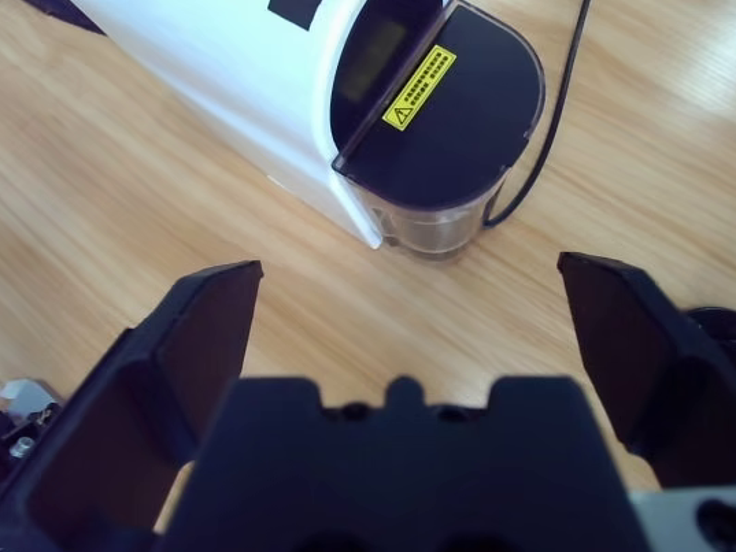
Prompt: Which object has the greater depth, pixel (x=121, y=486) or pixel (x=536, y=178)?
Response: Pixel (x=536, y=178)

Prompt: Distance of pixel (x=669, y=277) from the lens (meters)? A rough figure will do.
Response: About 0.32 meters

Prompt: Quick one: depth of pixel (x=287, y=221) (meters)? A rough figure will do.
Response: About 0.38 meters

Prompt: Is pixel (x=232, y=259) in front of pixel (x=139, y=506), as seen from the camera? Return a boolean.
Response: False

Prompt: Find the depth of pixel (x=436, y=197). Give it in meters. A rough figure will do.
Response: About 0.19 meters

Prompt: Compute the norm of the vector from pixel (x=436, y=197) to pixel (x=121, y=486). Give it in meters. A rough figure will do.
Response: About 0.15 meters

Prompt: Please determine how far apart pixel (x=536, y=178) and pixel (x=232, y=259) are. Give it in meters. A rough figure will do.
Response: About 0.28 meters

